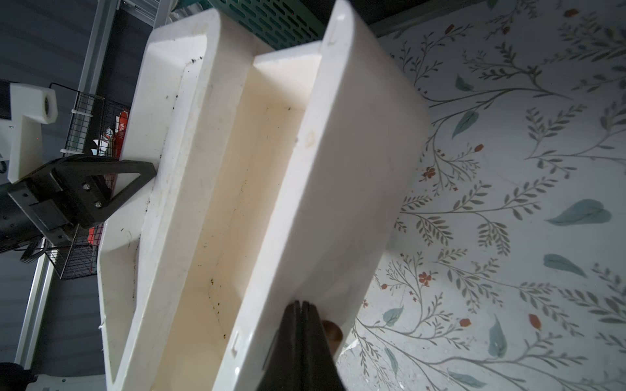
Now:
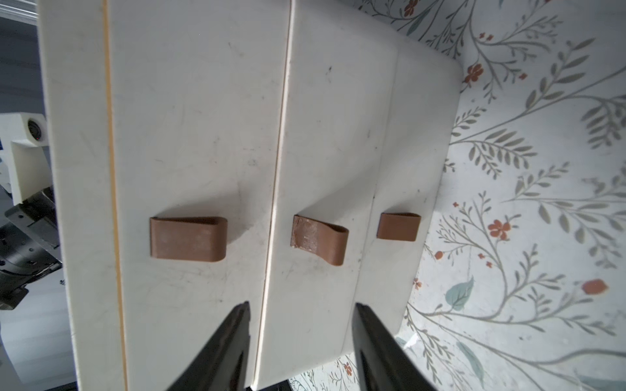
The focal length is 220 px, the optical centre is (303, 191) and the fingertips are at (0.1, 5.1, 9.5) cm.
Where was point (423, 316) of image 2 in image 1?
[364, 328]
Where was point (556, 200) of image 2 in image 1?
[457, 269]
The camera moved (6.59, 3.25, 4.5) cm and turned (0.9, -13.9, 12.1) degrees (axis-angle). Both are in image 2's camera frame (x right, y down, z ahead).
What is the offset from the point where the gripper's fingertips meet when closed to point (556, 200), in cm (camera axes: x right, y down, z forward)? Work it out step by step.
Match in image 1: (457, 269)
Lens distortion: small, but non-square pixels can throw off triangulation
Depth by eye: about 13.3 cm
Right of the camera = (x - centre x) * depth / focal length = (556 - 303) * 13.3 / 220 = 15.3 cm
Down from the camera = (y - centre y) * depth / focal length = (200 - 191) * 13.3 / 220 = 0.5 cm
From the fingertips = (right, down, depth) - fingertips = (15.3, 0.5, 13.3) - (0.1, 5.1, 9.5) = (15.2, -4.6, 3.8) cm
Would closing now pinch that exact spot? no
